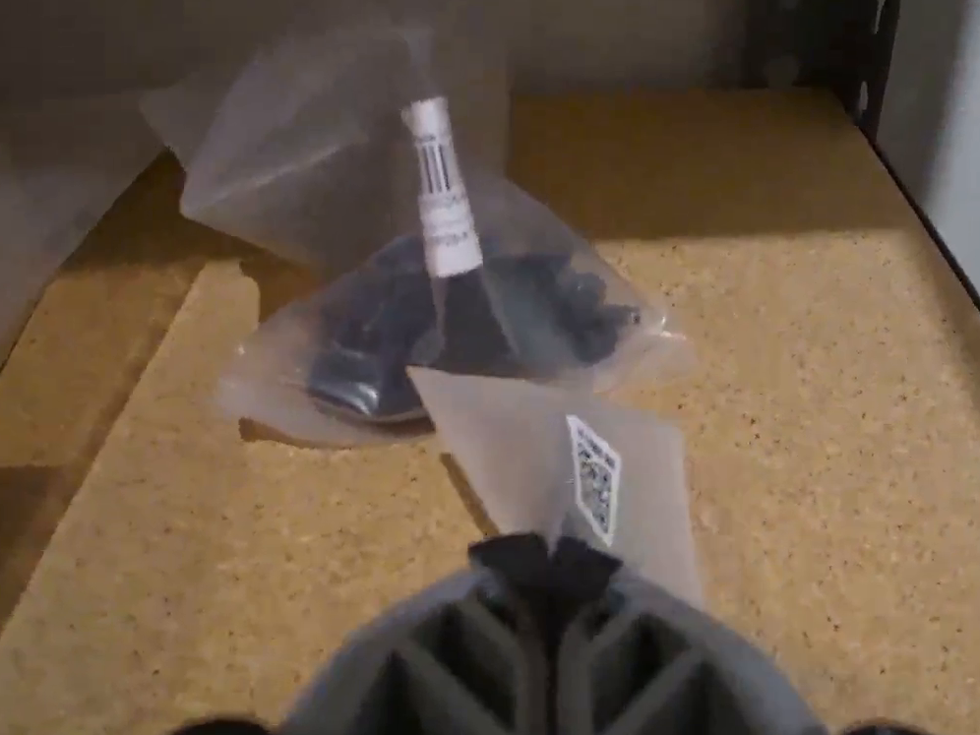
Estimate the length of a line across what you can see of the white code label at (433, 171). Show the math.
True span ≈ 3.1 cm
Endpoints: (418, 103), (457, 275)
Span in pixels = √((457 - 418)² + (275 - 103)²) = 176 px
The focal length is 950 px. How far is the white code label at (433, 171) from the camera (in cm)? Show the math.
Distance from the camera = focal length · true span / span in pixels = 950 · 3.1 / 176 = 16.7 cm
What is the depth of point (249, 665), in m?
0.157
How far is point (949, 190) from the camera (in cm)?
38.1
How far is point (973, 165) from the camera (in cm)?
37.3
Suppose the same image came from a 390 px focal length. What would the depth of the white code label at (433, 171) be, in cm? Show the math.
Distance from the camera = focal length · true span / span in pixels = 390 · 3.1 / 176 = 6.9 cm
